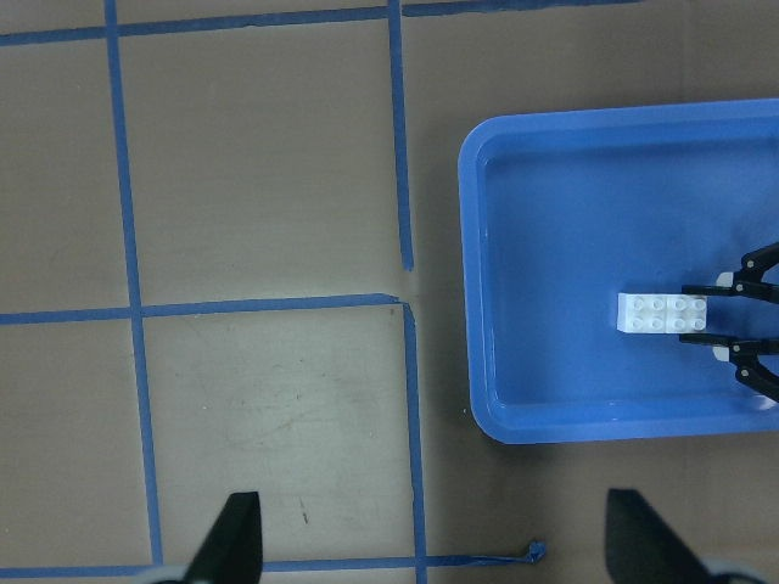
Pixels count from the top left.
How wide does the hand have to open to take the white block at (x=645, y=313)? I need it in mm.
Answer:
31
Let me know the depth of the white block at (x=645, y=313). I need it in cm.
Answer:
46.7
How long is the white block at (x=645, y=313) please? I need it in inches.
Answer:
2.7
